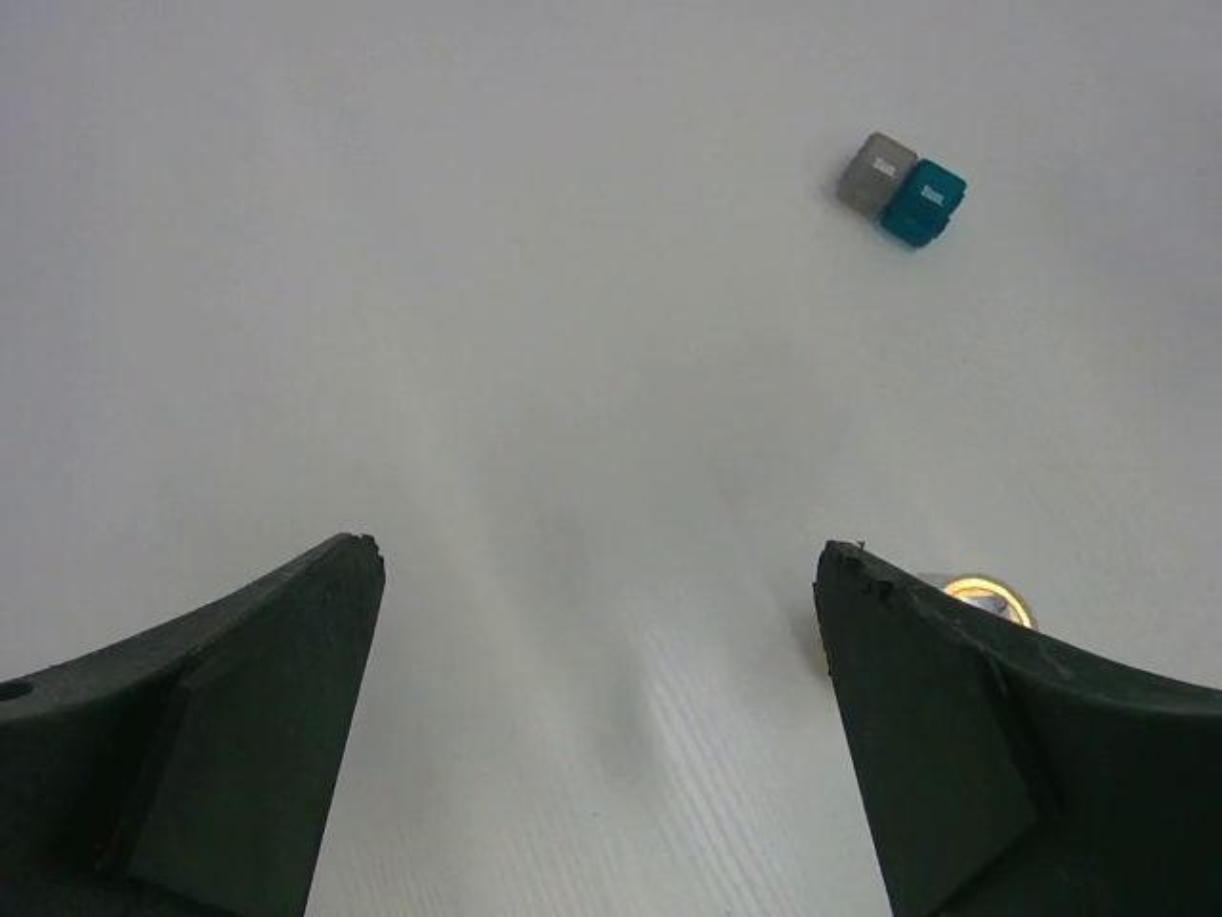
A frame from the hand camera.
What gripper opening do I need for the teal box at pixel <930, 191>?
Around 2.9 cm across.
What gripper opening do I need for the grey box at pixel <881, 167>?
Around 2.6 cm across.
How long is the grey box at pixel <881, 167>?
3.9 cm.
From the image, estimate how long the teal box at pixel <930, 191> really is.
4.1 cm or so.
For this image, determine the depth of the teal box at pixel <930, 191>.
It's about 37.9 cm away.
